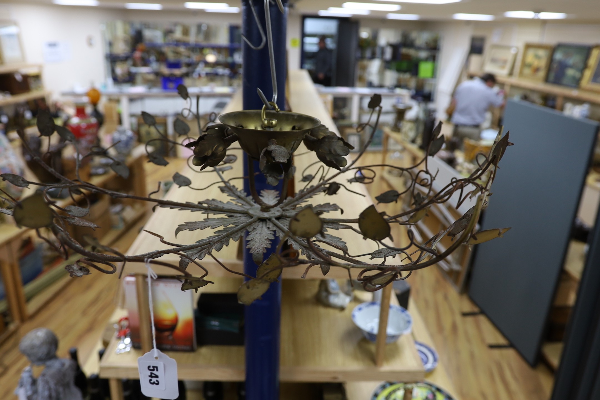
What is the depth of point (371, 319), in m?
1.86
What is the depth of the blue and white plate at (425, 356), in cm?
222.1
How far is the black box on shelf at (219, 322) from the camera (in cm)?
156.5
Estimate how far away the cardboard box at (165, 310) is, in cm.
149.5
